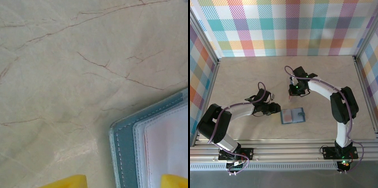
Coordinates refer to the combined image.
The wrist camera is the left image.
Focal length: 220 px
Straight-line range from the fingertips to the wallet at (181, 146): 0.058 metres.
